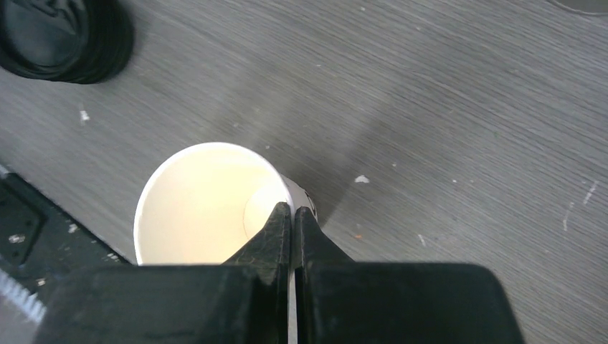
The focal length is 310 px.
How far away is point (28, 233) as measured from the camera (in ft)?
1.077

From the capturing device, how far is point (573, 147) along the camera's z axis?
20.9cm

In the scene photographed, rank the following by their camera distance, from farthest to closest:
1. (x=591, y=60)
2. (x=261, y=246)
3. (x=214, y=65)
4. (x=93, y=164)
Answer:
(x=93, y=164), (x=214, y=65), (x=591, y=60), (x=261, y=246)

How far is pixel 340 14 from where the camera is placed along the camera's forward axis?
0.241m

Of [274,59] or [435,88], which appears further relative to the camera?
[274,59]

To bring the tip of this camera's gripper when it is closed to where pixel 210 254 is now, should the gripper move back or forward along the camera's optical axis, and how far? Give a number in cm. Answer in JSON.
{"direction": "forward", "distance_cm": 3.9}

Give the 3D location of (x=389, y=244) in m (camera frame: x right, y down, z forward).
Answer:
(0.071, 0.054, 0.244)

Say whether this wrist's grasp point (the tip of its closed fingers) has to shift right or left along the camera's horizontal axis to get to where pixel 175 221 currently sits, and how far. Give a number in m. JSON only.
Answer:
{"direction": "left", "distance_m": 0.067}

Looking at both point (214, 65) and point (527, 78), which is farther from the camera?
point (214, 65)

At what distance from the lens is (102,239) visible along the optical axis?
1.034 feet

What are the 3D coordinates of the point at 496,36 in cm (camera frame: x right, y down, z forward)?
(13.8, -9.8, 21.6)

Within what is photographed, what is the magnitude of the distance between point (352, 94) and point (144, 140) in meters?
0.198

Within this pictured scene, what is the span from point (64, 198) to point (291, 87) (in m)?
0.269

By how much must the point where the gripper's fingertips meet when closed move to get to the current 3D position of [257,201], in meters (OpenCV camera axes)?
(-0.027, -0.001, 0.069)

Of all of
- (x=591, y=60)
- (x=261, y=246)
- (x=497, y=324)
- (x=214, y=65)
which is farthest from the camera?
(x=214, y=65)

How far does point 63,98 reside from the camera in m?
0.314

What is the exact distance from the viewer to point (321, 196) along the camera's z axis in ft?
0.836

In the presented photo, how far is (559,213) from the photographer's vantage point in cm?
21.4

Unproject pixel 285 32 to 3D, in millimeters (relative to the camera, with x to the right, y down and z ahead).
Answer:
(-12, -117, 253)

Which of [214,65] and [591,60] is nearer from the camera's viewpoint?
[591,60]

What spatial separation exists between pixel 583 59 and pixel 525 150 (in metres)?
0.068

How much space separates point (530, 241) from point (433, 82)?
135mm

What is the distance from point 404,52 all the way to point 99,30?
238mm

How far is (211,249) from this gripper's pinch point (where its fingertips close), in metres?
0.072

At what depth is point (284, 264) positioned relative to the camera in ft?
0.263

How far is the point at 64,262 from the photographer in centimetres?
32.7

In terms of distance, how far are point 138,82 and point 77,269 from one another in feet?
0.677
